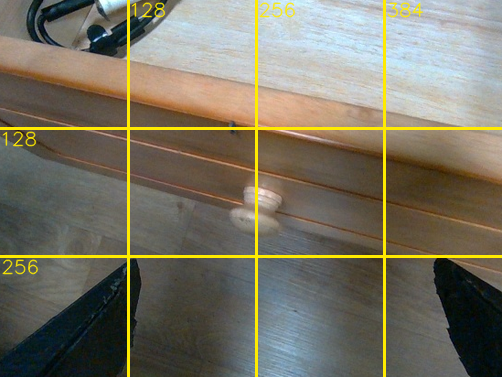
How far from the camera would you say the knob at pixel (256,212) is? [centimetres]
15.7 cm
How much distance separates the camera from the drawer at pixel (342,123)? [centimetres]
9.9 cm
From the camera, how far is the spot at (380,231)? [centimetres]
17.2 cm
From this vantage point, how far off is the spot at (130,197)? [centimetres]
54.7 cm
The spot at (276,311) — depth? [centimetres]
46.9 cm
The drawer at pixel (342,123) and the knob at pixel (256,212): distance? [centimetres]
6.8 cm
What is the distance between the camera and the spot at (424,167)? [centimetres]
9.6 cm
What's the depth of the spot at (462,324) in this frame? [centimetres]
8.7 cm
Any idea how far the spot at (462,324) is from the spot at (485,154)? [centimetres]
4.3 cm
